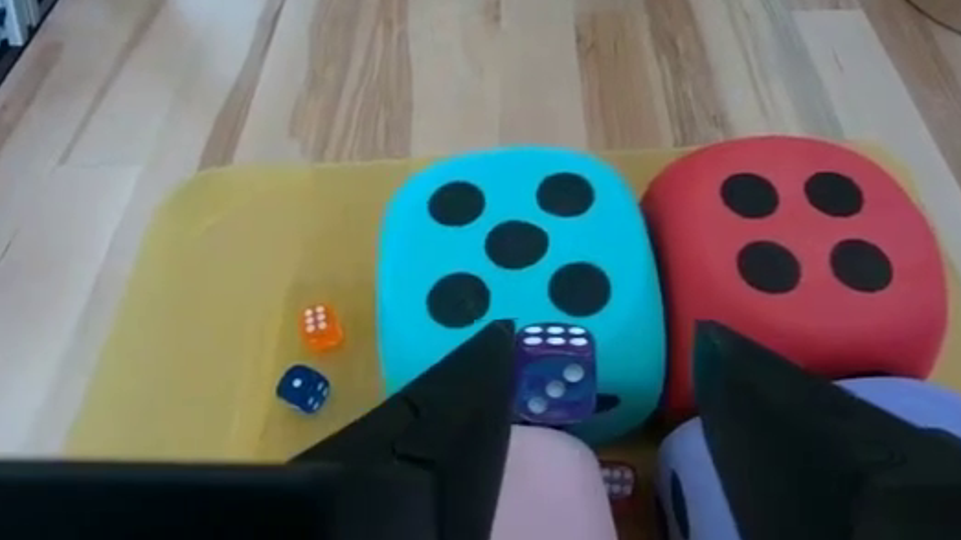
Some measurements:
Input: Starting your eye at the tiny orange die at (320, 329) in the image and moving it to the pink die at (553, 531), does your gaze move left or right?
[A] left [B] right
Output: B
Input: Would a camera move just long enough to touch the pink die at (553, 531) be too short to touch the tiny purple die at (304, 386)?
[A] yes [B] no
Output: A
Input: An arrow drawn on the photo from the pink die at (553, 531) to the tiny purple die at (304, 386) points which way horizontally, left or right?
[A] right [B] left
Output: B
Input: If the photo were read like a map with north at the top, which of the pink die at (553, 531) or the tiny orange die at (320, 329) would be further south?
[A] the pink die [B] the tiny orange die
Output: A
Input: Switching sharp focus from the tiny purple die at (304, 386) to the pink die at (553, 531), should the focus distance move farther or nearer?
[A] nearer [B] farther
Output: A
